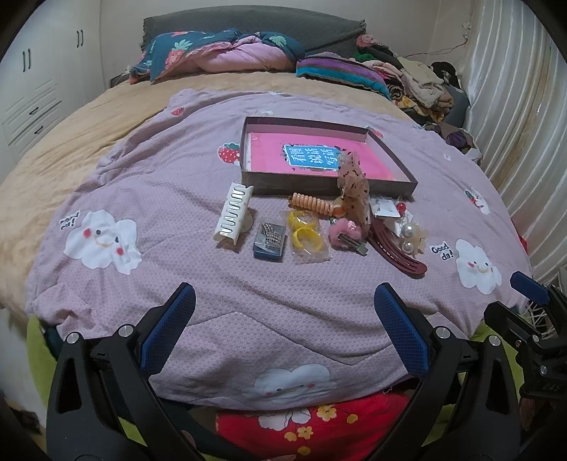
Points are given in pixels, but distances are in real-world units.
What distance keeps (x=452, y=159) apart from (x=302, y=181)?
0.62 m

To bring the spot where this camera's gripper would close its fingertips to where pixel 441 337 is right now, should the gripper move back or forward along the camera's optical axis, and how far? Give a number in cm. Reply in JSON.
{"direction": "back", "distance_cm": 7.3}

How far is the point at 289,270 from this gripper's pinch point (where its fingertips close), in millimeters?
106

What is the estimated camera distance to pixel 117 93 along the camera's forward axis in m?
0.85

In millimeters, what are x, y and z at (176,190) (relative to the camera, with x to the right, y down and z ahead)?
(-156, -52, 292)

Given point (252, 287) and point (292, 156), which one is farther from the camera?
point (292, 156)

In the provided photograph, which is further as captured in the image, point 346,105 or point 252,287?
point 346,105

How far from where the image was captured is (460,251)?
0.28 metres

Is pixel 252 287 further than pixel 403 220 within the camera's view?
No

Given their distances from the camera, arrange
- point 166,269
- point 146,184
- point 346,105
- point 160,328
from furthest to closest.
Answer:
point 346,105 → point 146,184 → point 166,269 → point 160,328

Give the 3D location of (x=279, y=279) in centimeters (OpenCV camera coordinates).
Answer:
(-0.3, 5.5, 22.5)

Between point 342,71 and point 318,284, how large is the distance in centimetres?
131.5

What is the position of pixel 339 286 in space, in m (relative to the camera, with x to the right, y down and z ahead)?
(0.061, 0.065, 0.225)

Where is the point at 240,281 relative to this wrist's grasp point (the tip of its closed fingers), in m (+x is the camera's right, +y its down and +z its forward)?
(-0.043, 0.022, 0.085)

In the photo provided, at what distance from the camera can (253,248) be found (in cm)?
24.3

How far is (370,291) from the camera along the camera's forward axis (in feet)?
0.73

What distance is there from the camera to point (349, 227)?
9.95 inches

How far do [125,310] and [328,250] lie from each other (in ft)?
0.79

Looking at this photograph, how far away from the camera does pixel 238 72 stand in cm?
107.4

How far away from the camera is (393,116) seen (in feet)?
2.50

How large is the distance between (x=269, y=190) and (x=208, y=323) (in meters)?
0.20

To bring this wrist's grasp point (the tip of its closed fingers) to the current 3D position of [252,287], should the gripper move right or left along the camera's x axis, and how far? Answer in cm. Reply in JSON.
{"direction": "left", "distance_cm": 3.0}

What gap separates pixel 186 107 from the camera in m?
0.50

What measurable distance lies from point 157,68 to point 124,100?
39.3 cm

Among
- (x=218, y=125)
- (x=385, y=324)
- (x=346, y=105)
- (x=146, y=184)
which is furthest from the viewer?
(x=346, y=105)

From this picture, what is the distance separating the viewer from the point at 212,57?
0.96 m

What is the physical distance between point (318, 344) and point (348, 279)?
3.12 inches
